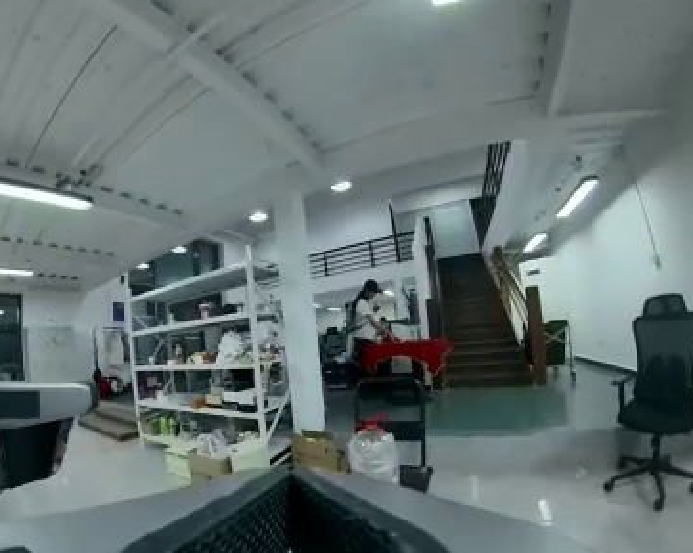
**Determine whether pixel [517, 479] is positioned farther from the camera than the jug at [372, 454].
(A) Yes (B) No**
(A)

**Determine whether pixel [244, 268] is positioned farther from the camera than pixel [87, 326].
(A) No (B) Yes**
(A)

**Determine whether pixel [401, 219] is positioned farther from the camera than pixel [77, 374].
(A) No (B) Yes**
(B)

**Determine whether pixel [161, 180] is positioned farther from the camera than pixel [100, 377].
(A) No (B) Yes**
(A)

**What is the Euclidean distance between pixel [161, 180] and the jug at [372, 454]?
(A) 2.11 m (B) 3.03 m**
(B)

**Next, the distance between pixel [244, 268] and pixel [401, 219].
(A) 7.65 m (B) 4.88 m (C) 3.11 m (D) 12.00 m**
(A)

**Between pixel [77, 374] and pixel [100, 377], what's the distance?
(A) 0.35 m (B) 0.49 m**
(B)

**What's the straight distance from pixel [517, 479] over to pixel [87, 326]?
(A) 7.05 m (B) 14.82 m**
(A)

